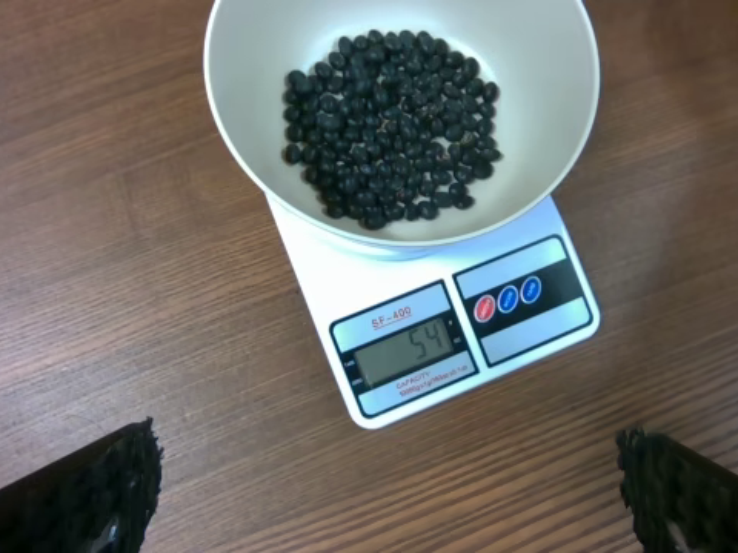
The distance from the camera to the scale at (417, 357) is 270 mm.
The distance from the camera to the bowl at (540, 92) is 246 mm.
The distance from the camera to the point at (712, 317) is 292 mm.
The distance from the camera to the point at (471, 506) is 273 mm.
The distance from the camera to the point at (601, 269) is 298 mm.
The distance from the camera to the point at (160, 226) is 302 mm.
Along the camera's viewing axis, the point at (382, 326) is 270 mm out.
